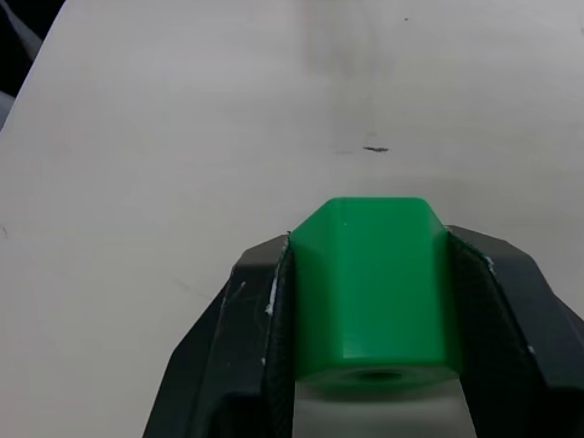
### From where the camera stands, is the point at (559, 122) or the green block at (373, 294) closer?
the green block at (373, 294)

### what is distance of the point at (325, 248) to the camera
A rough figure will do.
80 mm

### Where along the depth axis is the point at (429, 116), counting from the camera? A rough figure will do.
127 mm

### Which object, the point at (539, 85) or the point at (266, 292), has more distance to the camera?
the point at (539, 85)

